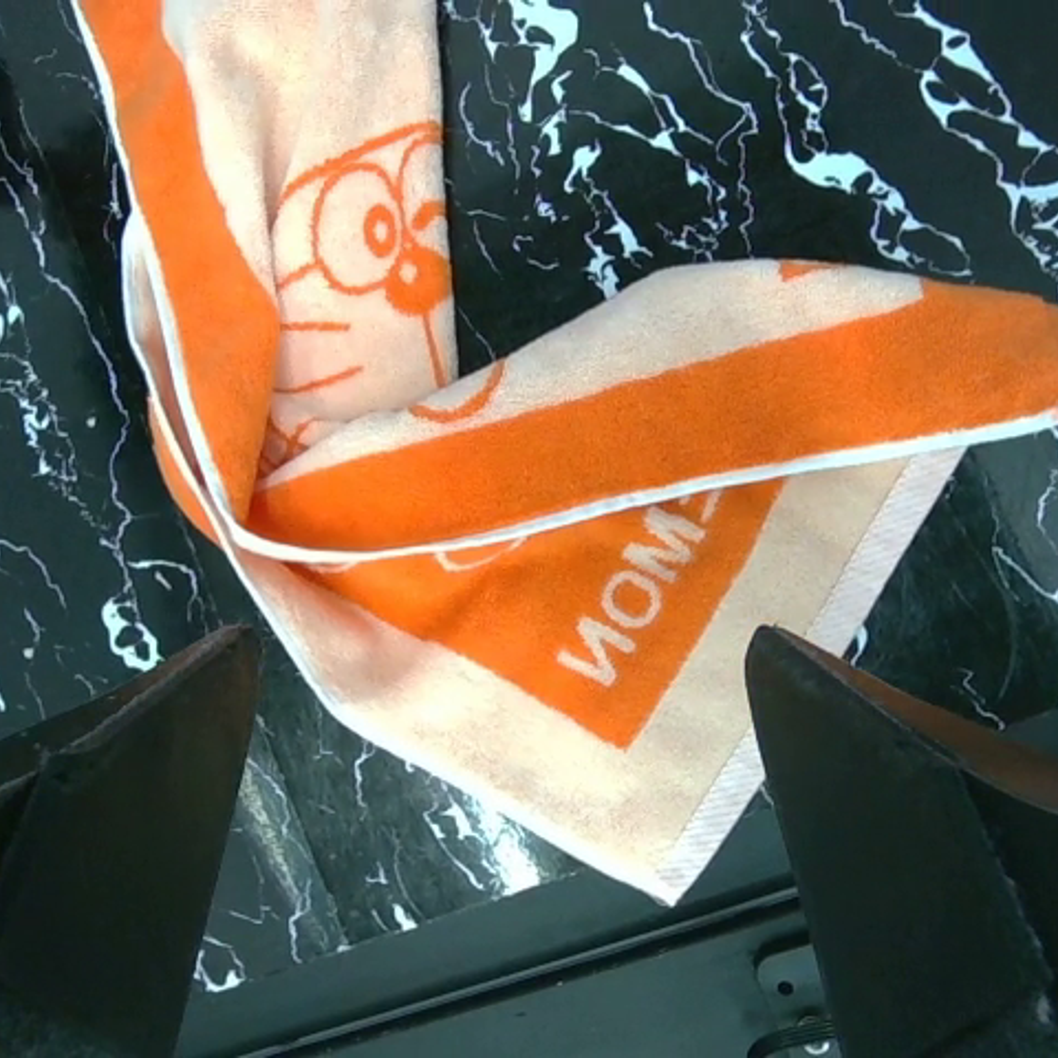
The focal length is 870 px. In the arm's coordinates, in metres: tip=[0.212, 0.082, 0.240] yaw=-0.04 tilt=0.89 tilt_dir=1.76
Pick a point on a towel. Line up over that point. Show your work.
Towel: at (516, 563)
Where the gripper would land: (649, 579)
Error right in the image ≈ -0.055 m
Error up in the image ≈ 0.008 m
Image right, in the arm's axes = (cos(yaw), sin(yaw)) = (cos(-0.04), sin(-0.04)) = (0.999, -0.040)
Image up, in the arm's axes = (-sin(yaw), cos(yaw)) = (0.040, 0.999)
Move = error right × image right + error up × image up = -0.055 × (0.999, -0.040) + 0.008 × (0.040, 0.999) = (-0.055, 0.010) m
New position = tip + move = (0.212, 0.082) + (-0.055, 0.010) = (0.157, 0.092) m
Distance to move = √((-0.055)² + 0.010²) = 0.056 m
Lined up before the move (within 0.02 m)? 0.056 ≥ 0.02, so no
